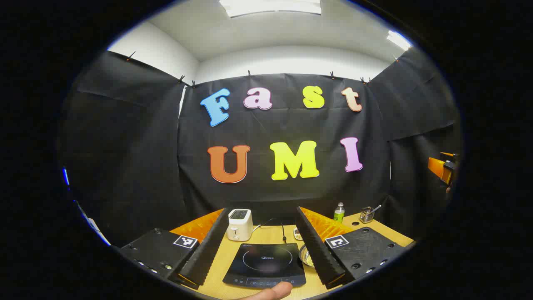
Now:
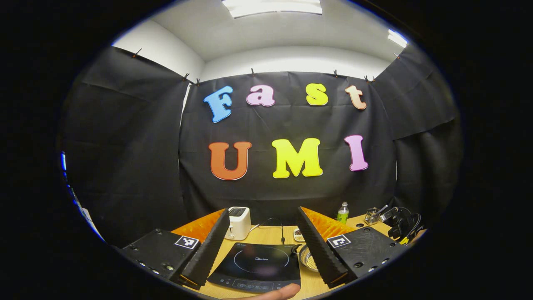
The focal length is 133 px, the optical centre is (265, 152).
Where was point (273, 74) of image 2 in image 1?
[270, 76]
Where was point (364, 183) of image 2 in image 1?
[359, 183]
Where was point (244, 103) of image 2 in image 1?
[241, 106]
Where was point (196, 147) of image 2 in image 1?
[195, 151]
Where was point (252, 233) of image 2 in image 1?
[254, 233]
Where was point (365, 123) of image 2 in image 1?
[361, 125]
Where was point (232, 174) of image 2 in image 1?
[232, 177]
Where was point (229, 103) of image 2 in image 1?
[226, 106]
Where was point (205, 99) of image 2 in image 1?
[202, 102]
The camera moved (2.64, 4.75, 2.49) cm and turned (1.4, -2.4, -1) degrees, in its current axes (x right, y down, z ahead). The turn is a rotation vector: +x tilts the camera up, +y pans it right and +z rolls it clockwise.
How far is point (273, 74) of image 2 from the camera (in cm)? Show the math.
Same point in image 1: (270, 76)
Lens distortion: too large to triangulate
Depth ≈ 101.8 cm
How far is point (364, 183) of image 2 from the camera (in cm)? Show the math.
Same point in image 1: (359, 183)
Lens distortion: too large to triangulate
Depth ≈ 73.7 cm
